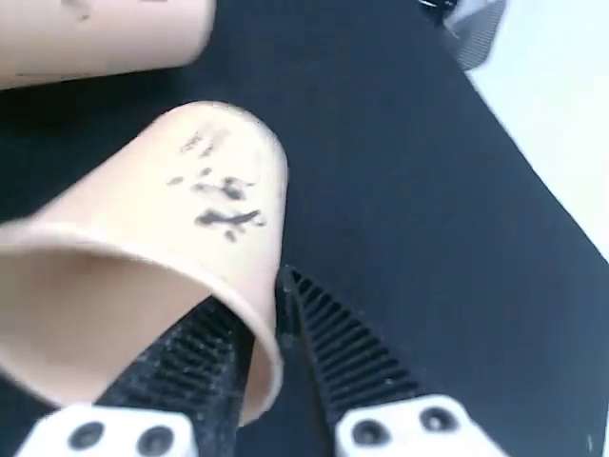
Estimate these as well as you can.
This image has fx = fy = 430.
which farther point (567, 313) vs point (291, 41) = Point (567, 313)
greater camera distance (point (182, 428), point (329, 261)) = Point (329, 261)
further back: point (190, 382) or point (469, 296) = Point (469, 296)
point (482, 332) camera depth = 0.343 meters
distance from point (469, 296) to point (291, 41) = 0.229 meters
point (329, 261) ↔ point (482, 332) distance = 0.164 meters
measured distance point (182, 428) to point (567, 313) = 0.444 meters
